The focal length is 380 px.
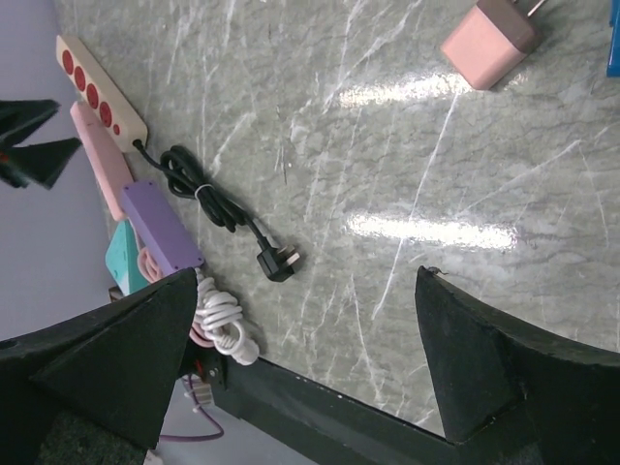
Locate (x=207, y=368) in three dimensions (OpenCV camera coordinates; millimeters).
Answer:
(-171, 216, 593)

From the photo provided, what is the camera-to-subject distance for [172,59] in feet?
1.549

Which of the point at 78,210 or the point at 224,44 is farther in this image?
the point at 78,210

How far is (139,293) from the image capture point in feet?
0.377

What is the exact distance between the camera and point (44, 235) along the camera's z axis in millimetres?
707

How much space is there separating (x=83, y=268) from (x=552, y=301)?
811mm

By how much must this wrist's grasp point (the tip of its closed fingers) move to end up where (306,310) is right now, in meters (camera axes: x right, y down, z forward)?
(-0.007, 0.072, 0.280)

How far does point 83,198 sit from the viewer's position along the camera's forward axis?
29.47 inches

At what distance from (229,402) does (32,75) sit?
2.161 feet

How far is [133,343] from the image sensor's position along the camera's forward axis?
3.93 inches

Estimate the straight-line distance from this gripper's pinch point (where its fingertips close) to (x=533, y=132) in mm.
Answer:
195

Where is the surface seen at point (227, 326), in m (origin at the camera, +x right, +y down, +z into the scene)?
(-0.118, 0.126, 0.497)

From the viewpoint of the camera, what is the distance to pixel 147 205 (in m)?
0.546

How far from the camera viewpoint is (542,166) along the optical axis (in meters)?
0.248

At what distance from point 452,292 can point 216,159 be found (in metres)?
0.402

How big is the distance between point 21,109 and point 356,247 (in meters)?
0.408

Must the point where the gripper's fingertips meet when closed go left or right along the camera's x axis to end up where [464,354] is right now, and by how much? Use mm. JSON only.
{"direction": "right", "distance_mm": 43}

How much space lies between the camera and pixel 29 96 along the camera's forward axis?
66.7 cm

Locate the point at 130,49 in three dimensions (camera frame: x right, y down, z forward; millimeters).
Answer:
(-263, -254, 529)

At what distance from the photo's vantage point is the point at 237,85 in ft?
1.348

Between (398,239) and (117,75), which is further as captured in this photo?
(117,75)

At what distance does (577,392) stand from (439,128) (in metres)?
0.257

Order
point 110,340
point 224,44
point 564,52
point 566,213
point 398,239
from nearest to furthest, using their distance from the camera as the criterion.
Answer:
point 110,340, point 564,52, point 566,213, point 398,239, point 224,44

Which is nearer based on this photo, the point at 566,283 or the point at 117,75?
the point at 566,283

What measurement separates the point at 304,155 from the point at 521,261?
0.698 feet

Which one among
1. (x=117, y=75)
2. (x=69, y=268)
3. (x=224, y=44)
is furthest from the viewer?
(x=69, y=268)

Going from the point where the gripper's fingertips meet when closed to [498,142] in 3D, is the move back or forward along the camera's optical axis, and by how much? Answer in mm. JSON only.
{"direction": "forward", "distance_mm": 113}
